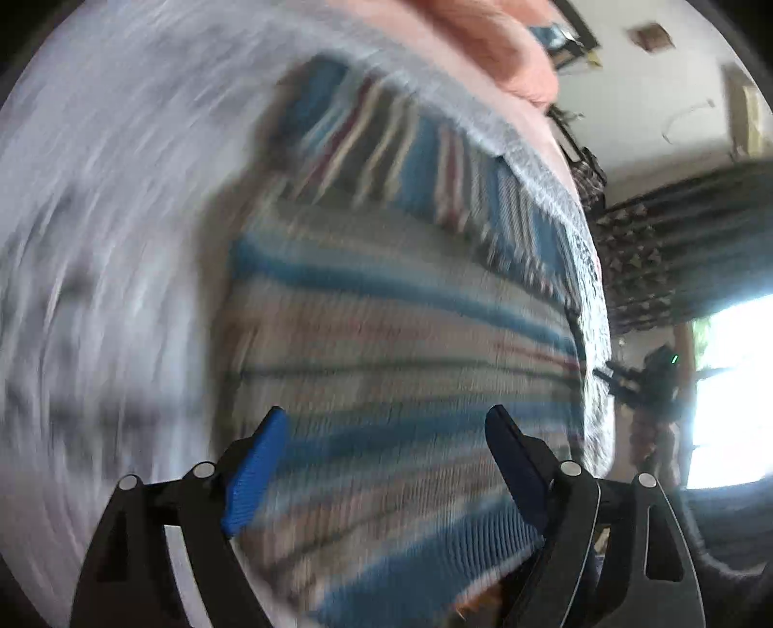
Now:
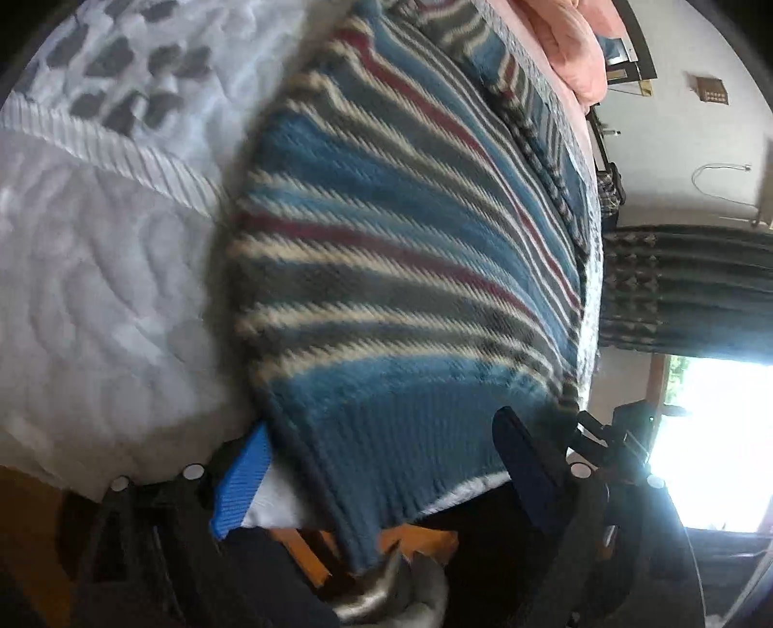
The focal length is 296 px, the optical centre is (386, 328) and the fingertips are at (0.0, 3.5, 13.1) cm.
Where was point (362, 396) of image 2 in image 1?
[366, 582]
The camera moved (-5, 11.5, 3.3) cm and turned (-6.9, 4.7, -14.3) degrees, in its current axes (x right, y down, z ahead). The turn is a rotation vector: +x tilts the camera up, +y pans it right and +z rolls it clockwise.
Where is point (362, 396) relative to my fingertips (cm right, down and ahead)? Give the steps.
Same point in image 1: (366, 582)
Lens distortion: too large to triangulate
Depth ~ 13.1 cm
Right of the camera = (x - centre x) * depth / focal length = (362 - 386) * 13.1 / 296 = -1.1 cm
Down from the camera = (y - centre y) * depth / focal length = (396 - 328) * 13.1 / 296 = 3.0 cm
From the fingertips = (right, down, depth) - fingertips = (-1.1, 3.0, 13.1) - (0.0, 3.5, 13.1) = (-1.1, -0.5, 0.0) cm
Between the fingers? yes
